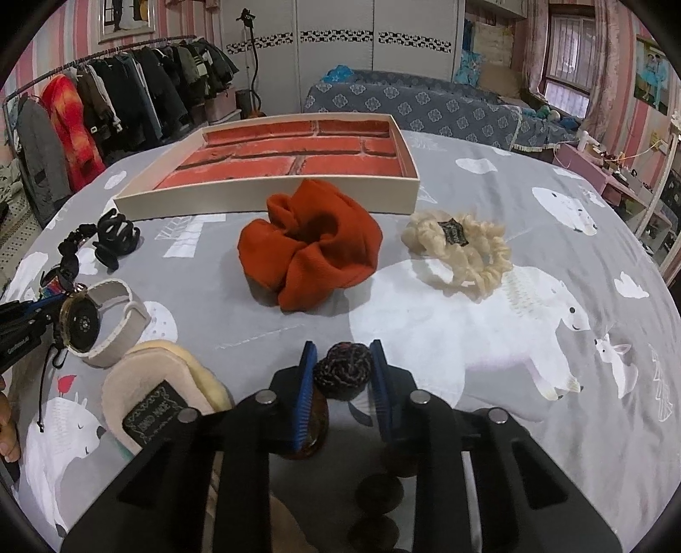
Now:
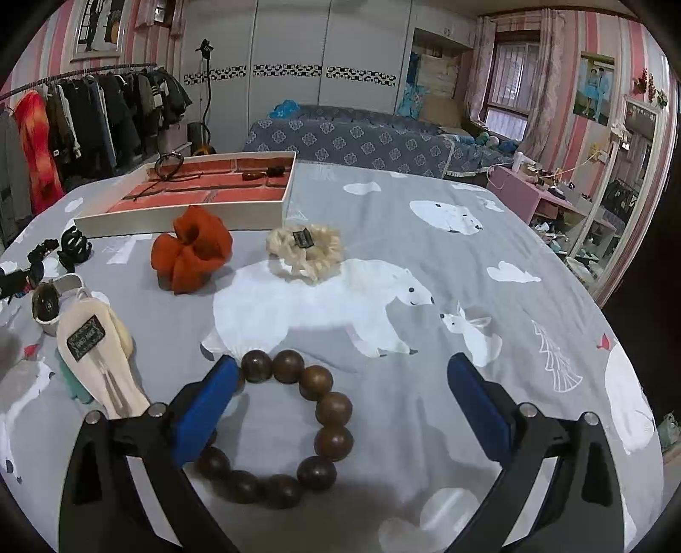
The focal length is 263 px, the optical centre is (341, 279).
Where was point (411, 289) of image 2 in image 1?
[572, 310]
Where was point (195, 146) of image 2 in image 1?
[245, 113]
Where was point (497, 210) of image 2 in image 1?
[600, 205]
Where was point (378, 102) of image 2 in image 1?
[434, 68]
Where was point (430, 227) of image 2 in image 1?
[559, 223]
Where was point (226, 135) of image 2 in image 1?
[278, 100]
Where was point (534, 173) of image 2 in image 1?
[599, 155]
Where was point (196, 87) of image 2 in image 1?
[241, 55]
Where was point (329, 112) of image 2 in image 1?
[384, 78]
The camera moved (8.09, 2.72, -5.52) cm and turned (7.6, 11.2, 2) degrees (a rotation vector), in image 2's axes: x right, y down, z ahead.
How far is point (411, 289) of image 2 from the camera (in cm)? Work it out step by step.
Same point in image 1: (572, 310)
Lens distortion: too large to triangulate
Estimated depth ≈ 22.1 cm
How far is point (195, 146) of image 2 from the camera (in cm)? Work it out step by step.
Same point in image 1: (245, 113)
Lens distortion: too large to triangulate
Estimated depth ≈ 260.5 cm
